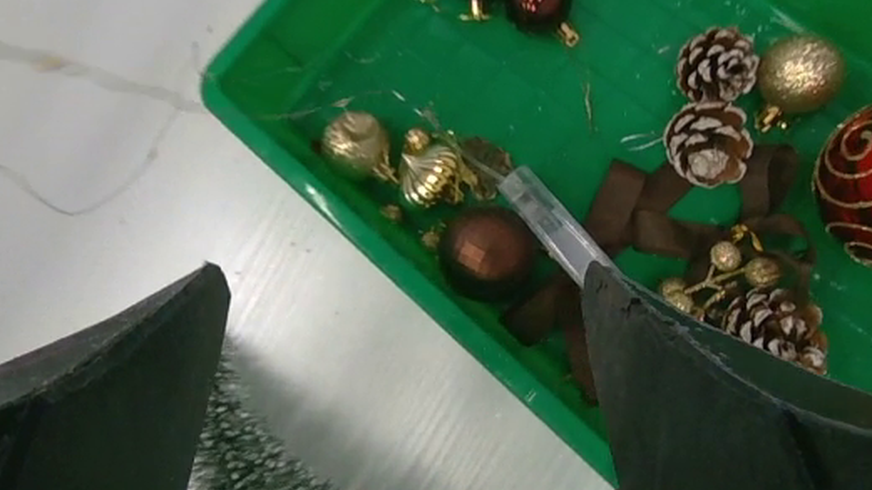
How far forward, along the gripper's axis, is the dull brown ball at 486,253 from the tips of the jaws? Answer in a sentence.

Along the tool axis, the dull brown ball at 486,253 sits beyond the tool tip by 9.4cm.

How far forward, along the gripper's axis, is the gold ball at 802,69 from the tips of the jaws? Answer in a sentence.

Along the tool axis, the gold ball at 802,69 sits beyond the tool tip by 15.3cm.

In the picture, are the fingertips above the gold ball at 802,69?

No.

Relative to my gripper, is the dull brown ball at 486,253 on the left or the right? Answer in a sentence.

The side of the gripper that the dull brown ball at 486,253 is on is the right.

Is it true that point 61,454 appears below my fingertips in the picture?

Yes.

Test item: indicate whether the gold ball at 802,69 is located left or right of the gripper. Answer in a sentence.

Relative to the gripper, the gold ball at 802,69 is on the right.

